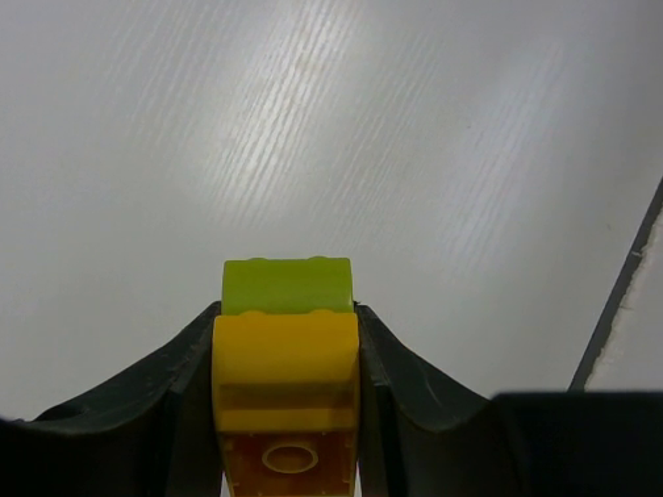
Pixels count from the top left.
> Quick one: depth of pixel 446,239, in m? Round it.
about 0.30 m
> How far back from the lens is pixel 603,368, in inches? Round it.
about 12 in
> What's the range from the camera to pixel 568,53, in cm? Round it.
about 31 cm
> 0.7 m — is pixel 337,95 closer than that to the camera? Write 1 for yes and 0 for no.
1
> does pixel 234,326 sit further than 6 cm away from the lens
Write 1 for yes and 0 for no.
1
